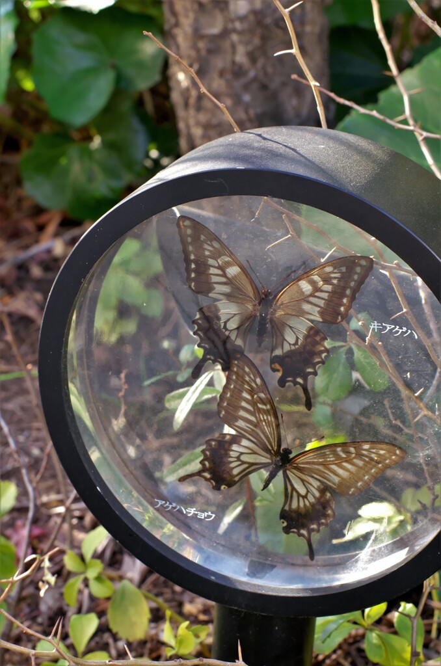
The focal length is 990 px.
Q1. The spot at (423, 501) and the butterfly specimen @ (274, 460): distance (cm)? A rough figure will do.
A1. 7 cm.

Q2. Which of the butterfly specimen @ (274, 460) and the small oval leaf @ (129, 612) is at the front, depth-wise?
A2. The butterfly specimen.

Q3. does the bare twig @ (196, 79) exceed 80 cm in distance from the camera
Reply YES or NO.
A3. NO.

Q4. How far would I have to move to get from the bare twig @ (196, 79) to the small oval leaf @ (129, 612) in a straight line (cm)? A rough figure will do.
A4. 29 cm.

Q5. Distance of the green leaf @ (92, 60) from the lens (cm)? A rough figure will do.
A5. 90 cm.

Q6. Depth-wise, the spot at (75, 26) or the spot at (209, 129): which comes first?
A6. The spot at (209, 129).

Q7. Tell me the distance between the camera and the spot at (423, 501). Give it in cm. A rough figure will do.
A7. 42 cm.

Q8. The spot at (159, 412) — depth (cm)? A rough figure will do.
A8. 45 cm.

